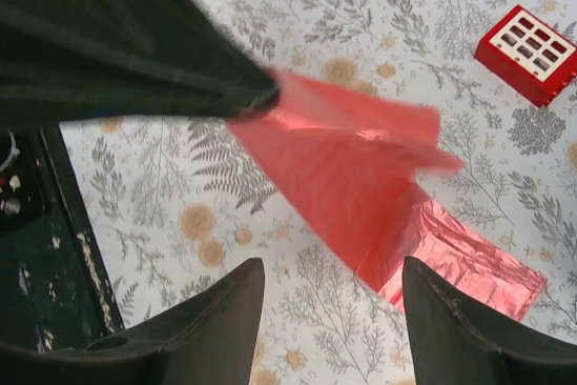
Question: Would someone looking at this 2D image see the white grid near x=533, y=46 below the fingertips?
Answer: no

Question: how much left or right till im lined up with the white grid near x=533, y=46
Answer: 0.210 meters right

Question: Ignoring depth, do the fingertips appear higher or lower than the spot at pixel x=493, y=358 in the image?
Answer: higher

